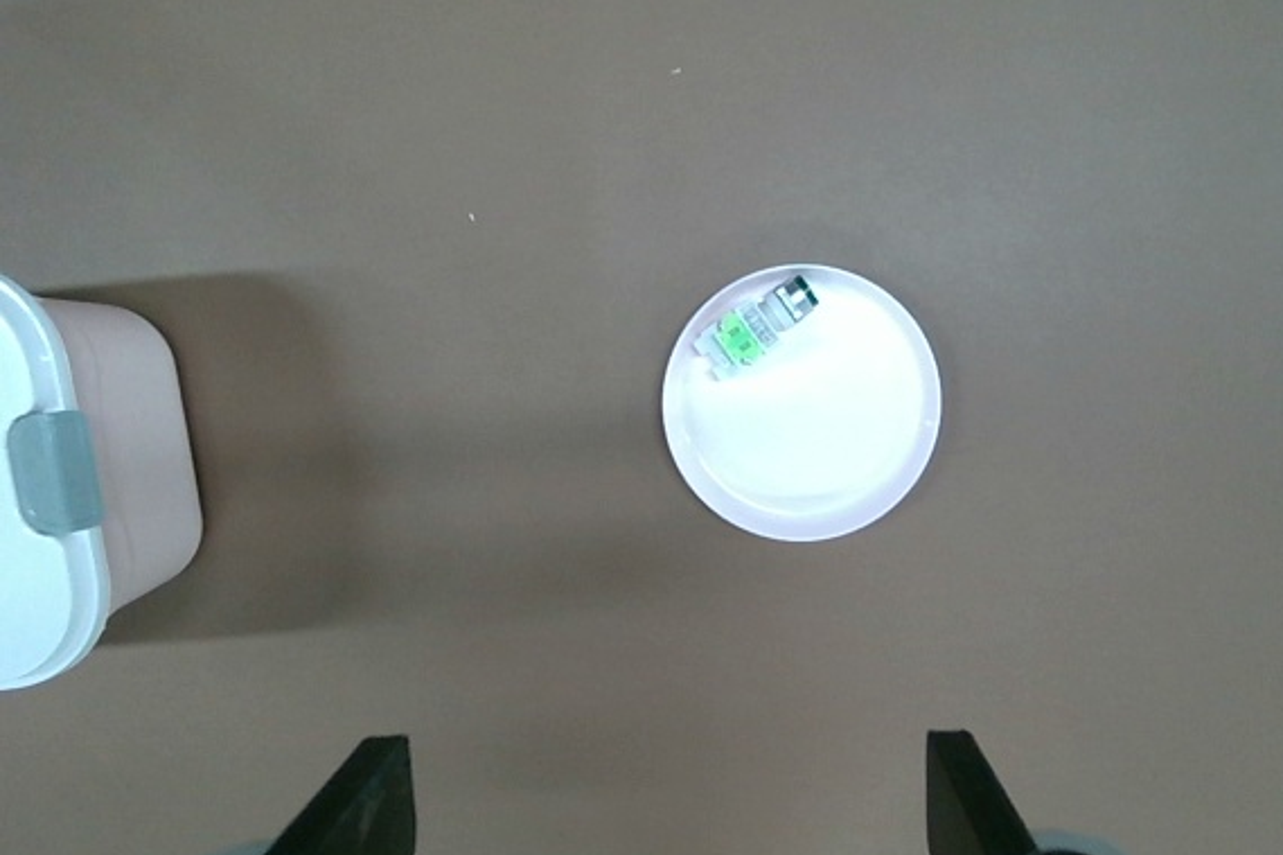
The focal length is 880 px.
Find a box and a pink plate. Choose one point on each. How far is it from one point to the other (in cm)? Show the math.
Box: at (43, 562), depth ≈ 46.5 cm
Pink plate: at (835, 454), depth ≈ 59.6 cm
Difference across the image ≈ 44.5 cm
Depth difference = 59.6 − 46.5 = 13.1 cm
Total distance = √(difference across the image² + depth difference²) = √(44.5² + 13.1²) = 46.4 cm
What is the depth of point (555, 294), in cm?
59.2
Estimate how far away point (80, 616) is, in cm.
47.5
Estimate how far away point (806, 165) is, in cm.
57.5
